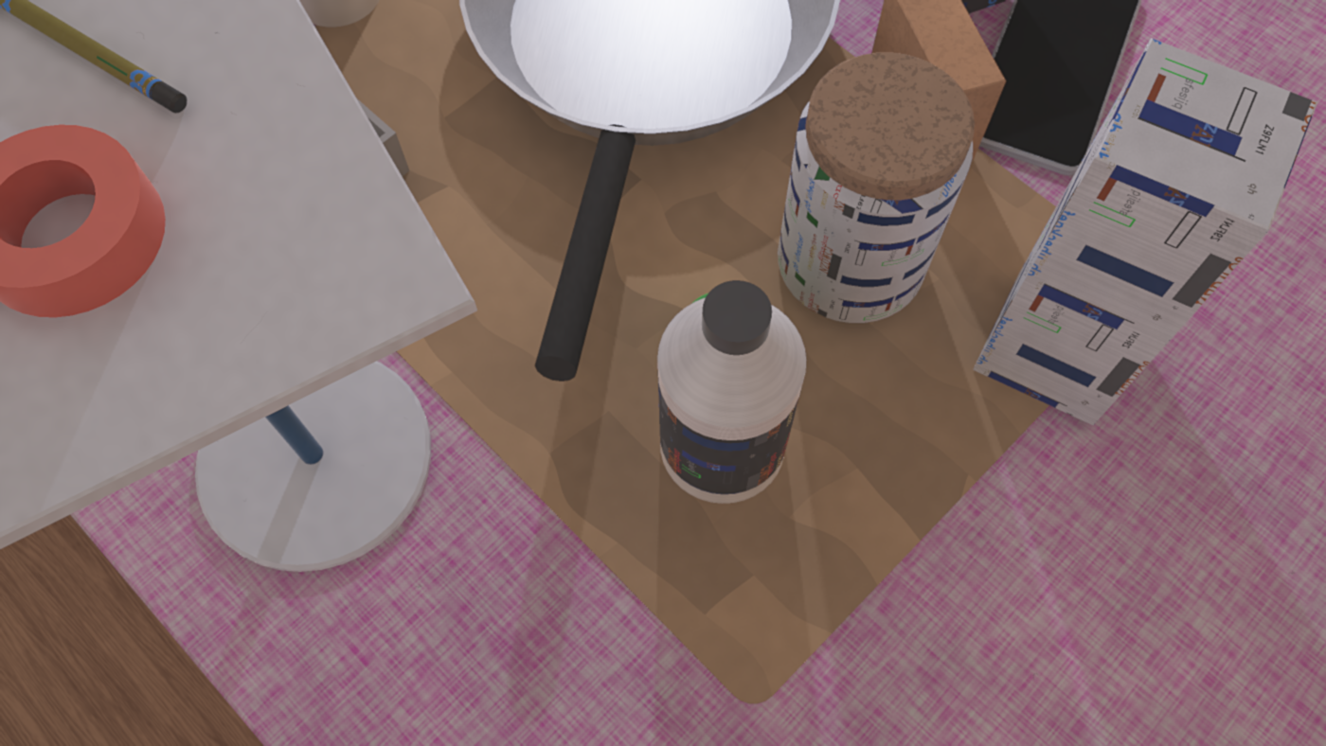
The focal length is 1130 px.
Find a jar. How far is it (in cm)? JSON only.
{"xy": [872, 185], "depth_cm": 53.2}
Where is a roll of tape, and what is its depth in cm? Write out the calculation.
Location: (102, 239)
Edge pixels: (82, 127), (82, 312)
Span in the image = 312 - 127 = 185 px
Actual span: about 6.0 cm
Depth = focal length * actual span / span in the image = 1130 * 6.0 / 185 = 36.6 cm
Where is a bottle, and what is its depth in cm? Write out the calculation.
Location: (728, 392)
Edge pixels: (658, 393), (800, 390)
Span in the image = sqrt((800 - 658)^2 + (393 - 390)^2) = 142 px
Actual span: about 6.5 cm
Depth = focal length * actual span / span in the image = 1130 * 6.5 / 142 = 51.7 cm
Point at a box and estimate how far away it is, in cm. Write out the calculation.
Location: (1146, 228)
Edge pixels: (1065, 191), (1223, 280)
Span in the image = sqrt((1223 - 1065)^2 + (280 - 191)^2) = 181 px
Actual span: about 7.5 cm
Depth = focal length * actual span / span in the image = 1130 * 7.5 / 181 = 46.8 cm
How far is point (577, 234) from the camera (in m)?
0.615
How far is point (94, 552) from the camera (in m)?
1.484
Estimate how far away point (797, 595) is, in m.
0.590
